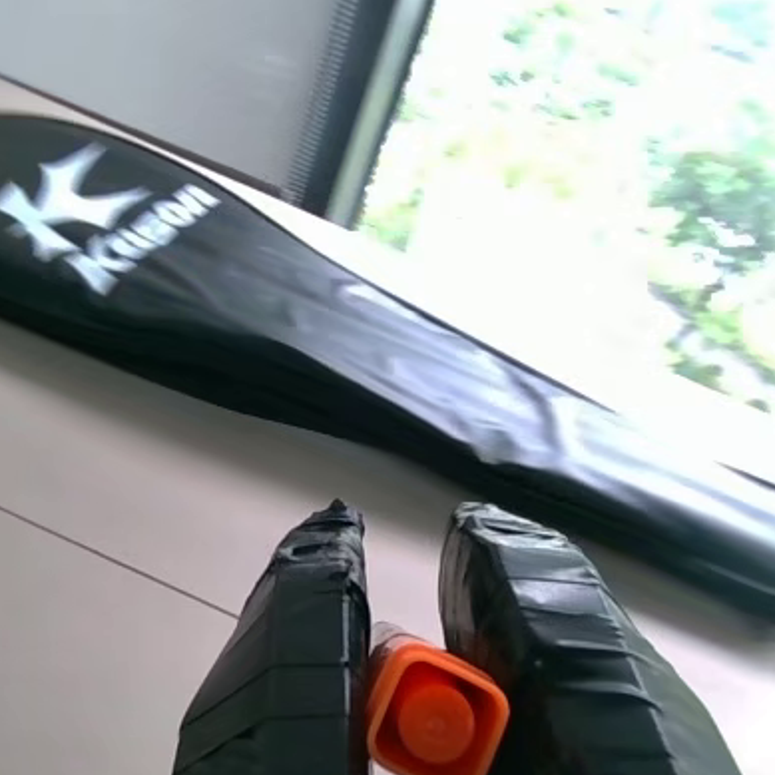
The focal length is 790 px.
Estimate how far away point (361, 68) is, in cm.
86.5
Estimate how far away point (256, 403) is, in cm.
43.1
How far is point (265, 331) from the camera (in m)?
0.419
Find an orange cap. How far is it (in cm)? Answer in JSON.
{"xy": [435, 716], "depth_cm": 6.5}
